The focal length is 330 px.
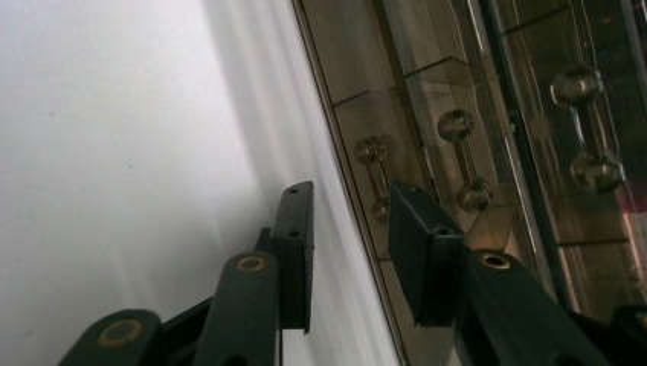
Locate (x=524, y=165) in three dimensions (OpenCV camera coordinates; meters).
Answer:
(0.065, -0.006, 0.107)

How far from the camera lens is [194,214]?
0.295ft

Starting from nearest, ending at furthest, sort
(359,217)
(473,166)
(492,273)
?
1. (492,273)
2. (473,166)
3. (359,217)

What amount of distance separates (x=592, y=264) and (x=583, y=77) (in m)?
0.058

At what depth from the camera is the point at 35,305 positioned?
0.062 metres

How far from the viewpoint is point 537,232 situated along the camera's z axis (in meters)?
0.110

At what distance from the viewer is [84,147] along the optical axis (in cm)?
7.2

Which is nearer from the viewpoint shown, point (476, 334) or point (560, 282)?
point (476, 334)

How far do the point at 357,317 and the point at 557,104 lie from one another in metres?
0.106

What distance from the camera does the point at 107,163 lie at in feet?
0.247

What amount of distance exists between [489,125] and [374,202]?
0.053 metres

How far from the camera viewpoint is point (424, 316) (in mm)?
72

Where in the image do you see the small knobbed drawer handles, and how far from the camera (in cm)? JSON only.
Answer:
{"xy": [374, 179], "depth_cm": 13.6}

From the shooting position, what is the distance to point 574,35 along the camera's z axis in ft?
0.310

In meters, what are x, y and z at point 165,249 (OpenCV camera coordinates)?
(-0.039, 0.017, 0.082)

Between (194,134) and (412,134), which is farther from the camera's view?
(412,134)

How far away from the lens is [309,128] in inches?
5.36

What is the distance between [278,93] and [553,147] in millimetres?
93
